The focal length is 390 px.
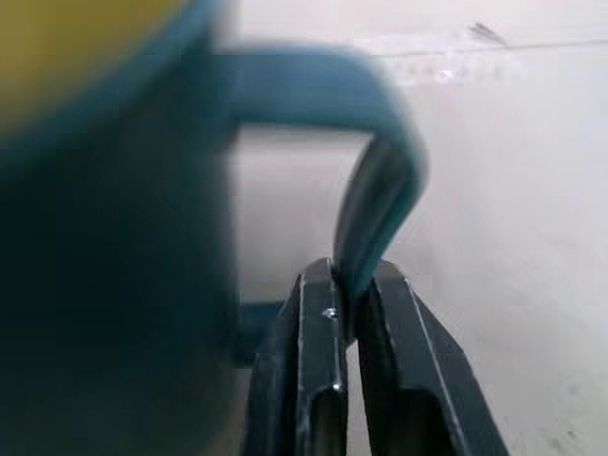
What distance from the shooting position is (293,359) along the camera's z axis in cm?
6.3

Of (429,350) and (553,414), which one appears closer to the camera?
(429,350)

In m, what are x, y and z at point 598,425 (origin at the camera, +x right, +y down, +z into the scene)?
(0.077, 0.052, 0.100)

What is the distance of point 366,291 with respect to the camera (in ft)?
0.245

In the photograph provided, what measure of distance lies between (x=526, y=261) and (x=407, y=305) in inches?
3.35

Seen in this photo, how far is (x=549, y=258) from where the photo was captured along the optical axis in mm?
133

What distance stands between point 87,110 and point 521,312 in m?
0.149

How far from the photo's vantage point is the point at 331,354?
6.2 cm

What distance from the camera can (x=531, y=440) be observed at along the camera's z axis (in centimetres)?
9.8

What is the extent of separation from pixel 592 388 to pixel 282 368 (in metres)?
0.096

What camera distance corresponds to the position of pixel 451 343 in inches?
2.59

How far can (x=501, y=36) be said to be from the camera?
0.219 m

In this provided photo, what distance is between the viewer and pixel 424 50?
213mm

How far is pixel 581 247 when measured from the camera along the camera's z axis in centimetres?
13.5

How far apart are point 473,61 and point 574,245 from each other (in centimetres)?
12.2

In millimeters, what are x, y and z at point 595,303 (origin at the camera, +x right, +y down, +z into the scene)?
(93, 24, 123)

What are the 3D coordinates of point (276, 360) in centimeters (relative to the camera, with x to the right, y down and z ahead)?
(-0.5, 2.2, 6.3)

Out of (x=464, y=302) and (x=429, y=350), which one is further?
(x=464, y=302)

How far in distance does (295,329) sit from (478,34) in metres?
0.226

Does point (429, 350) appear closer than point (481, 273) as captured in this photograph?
Yes
